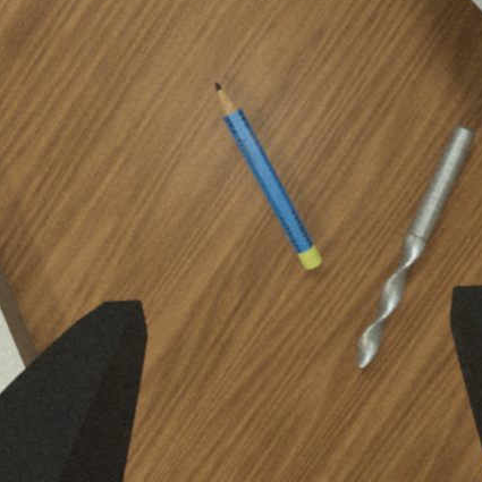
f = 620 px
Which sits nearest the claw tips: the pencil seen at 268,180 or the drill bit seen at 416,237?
pencil
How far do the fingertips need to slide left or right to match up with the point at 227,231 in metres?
left: 0.027
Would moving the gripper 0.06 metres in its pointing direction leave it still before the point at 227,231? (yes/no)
yes
